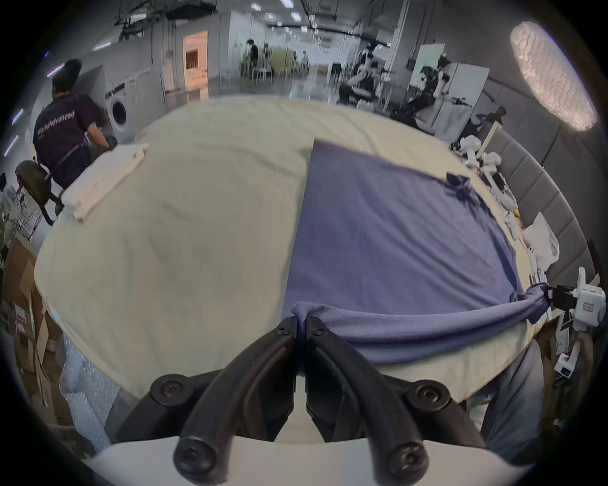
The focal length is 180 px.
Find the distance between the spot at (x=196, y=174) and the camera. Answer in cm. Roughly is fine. 28
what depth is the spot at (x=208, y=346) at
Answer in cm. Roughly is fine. 14
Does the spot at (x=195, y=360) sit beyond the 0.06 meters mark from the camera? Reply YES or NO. YES
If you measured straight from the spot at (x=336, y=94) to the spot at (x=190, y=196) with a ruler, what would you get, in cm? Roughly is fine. 461
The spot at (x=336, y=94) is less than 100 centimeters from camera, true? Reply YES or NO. NO
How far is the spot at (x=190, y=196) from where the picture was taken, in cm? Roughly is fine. 24
